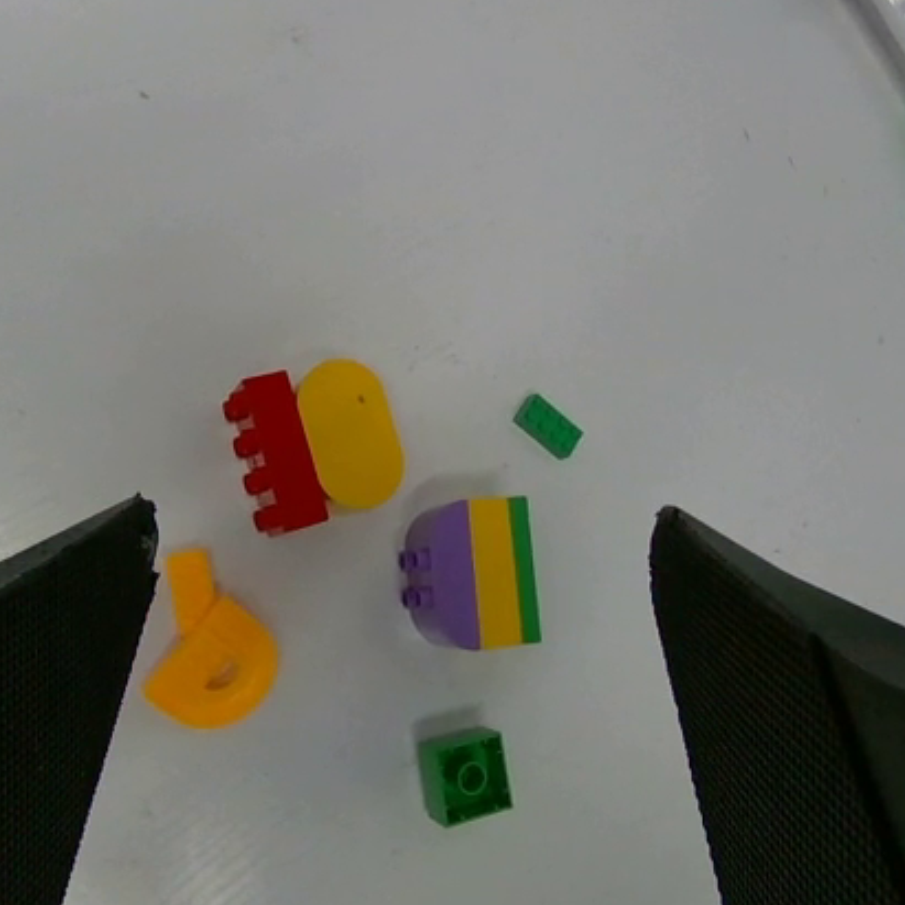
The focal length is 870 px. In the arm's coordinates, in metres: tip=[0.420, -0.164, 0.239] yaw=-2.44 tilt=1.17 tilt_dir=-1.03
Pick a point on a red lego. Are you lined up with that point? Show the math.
Red lego: pixel (263, 406)
Where the gripper would land if lowered straight down: (220, 588)
Error right in the image ≈ 0.008 m
Error up in the image ≈ 0.071 m
Image right, in the arm's axes = (cos(yaw), sin(yaw)) = (cos(-2.44), sin(-2.44)) = (-0.764, -0.645)
Image up, in the arm's axes = (-sin(yaw), cos(yaw)) = (0.645, -0.764)
Move = error right * image right + error up * image up = 0.008 * (-0.764, -0.645) + 0.071 * (0.645, -0.764) = (0.040, -0.059) m
Goal = tip + move = (0.420, -0.164) + (0.040, -0.059) = (0.460, -0.223) m
Distance to move = sqrt(0.040^2 + (-0.059)^2) = 0.071 m
Lined up (within 0.02 m)? 0.071 >= 0.02, so no
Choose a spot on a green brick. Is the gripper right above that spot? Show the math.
Green brick: pixel (463, 765)
Where the gripper would land if lowered straight down: (220, 588)
Error right in the image ≈ 0.102 m
Error up in the image ≈ -0.069 m
Image right, in the arm's axes = (cos(yaw), sin(yaw)) = (cos(-2.44), sin(-2.44)) = (-0.764, -0.645)
Image up, in the arm's axes = (-sin(yaw), cos(yaw)) = (0.645, -0.764)
Move = error right * image right + error up * image up = 0.102 * (-0.764, -0.645) + (-0.069) * (0.645, -0.764) = (-0.122, -0.013) m
Goal = tip + move = (0.420, -0.164) + (-0.122, -0.013) = (0.298, -0.177) m
Distance to move = sqrt((-0.122)^2 + (-0.013)^2) = 0.123 m
Lined up (within 0.02 m)? 0.123 >= 0.02, so no
